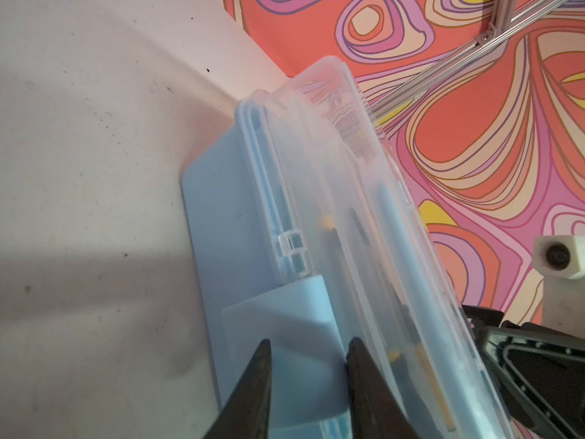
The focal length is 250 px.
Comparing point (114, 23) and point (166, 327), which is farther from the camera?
point (114, 23)

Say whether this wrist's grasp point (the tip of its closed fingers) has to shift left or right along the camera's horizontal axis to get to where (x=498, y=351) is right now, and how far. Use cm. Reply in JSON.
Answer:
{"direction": "right", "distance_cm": 12.2}

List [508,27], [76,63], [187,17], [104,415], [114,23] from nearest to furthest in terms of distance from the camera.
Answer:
[104,415], [76,63], [114,23], [187,17], [508,27]

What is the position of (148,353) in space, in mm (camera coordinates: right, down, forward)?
(-69, 60, 124)

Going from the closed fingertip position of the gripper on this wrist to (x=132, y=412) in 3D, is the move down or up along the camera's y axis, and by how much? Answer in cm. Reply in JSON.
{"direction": "down", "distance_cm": 2.8}

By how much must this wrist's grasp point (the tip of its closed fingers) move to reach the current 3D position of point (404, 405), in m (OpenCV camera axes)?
(0.041, 0.023, 0.006)

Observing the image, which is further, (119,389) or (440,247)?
(440,247)

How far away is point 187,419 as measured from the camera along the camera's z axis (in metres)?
0.126

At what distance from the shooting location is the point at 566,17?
0.525 metres

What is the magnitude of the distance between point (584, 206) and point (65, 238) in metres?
0.803

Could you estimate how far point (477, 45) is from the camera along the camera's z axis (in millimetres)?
596

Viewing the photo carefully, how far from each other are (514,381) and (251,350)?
0.160m

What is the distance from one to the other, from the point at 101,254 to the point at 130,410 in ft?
0.214

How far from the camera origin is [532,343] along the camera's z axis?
14.4 centimetres

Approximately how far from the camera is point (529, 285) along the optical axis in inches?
20.16

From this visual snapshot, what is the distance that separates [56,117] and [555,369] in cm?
30.8

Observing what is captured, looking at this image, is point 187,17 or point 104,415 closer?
point 104,415

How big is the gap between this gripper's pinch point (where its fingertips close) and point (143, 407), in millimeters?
79

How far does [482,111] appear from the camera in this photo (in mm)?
595

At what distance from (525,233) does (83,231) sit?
0.746 meters

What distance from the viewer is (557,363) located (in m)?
0.141

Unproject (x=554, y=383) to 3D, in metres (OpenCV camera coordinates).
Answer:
(0.159, 0.093, 0.140)

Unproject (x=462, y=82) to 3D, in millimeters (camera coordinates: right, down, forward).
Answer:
(461, -348, 629)

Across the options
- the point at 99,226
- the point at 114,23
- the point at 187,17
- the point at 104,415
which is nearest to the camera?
the point at 104,415

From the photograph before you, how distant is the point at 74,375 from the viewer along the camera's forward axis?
0.101 metres

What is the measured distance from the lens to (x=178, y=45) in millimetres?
235

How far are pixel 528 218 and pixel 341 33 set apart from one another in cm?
56.6
